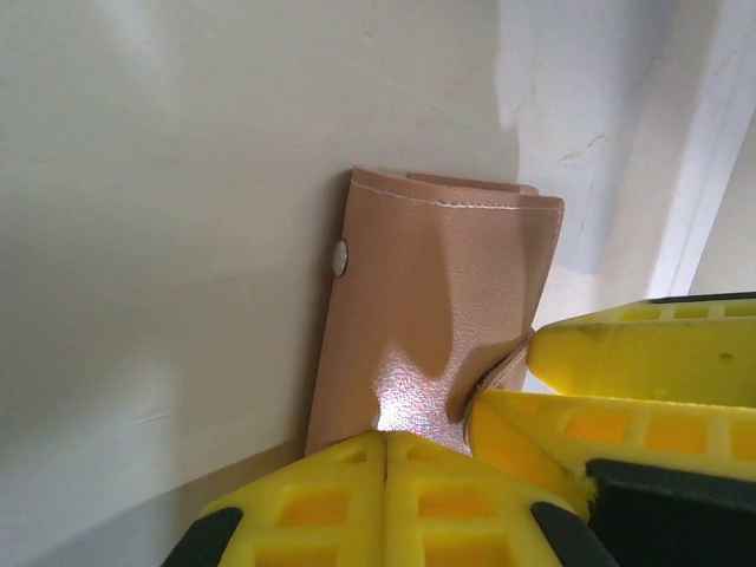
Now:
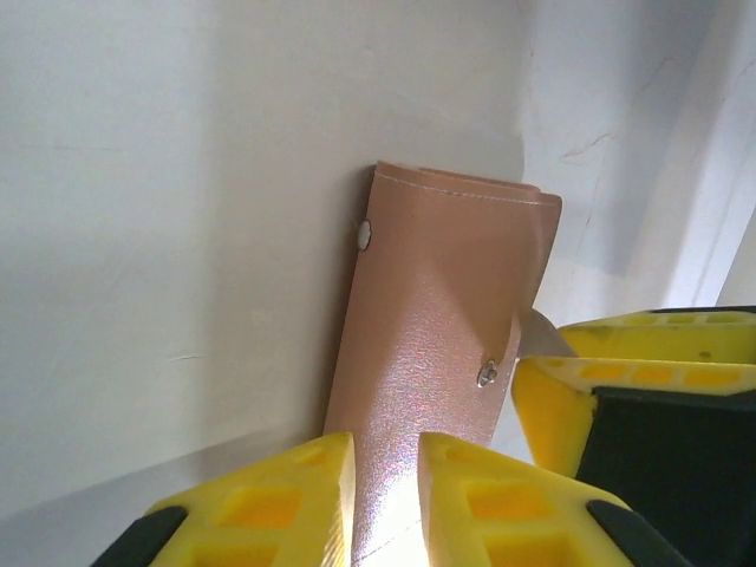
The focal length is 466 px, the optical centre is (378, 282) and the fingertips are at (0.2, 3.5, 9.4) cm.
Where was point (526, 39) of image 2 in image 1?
[529, 33]
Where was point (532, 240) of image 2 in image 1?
[532, 250]
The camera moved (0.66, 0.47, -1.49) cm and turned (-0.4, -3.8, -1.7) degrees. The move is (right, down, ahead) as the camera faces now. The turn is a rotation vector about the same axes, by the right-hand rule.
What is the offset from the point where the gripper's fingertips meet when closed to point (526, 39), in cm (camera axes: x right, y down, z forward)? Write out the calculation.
In image 1: (529, 33)
Lens distortion: small
With the camera's turn undone = (529, 33) rotated by (0.4, 3.8, 1.7) degrees = (572, 28)
Disparity in x = 572 - 526 = 46 px
Pixels from centre = 572 - 378 = 194 px
Depth = (focal length * move right - pixels from centre * move ahead) / disparity = (466 * 0.66 - 194 * (-1.49)) / 46 = (307.56 - (-289.06)) / 46 = 596.62 / 46 = 13.0 cm
Right of the camera = (x - centre x) * depth / focal length = (526 - 378) * 13.0 / 466 = 4.1 cm
Down from the camera = (y - centre y) * depth / focal length = (39 - 282) * 13.0 / 466 = -6.8 cm
Offset = (right, down, depth) - fingertips = (4.1, -6.8, 13.0) - (0.2, 3.5, 9.4) = (3.9, -10.3, 3.6) cm
Is that point where the fingertips would close? no
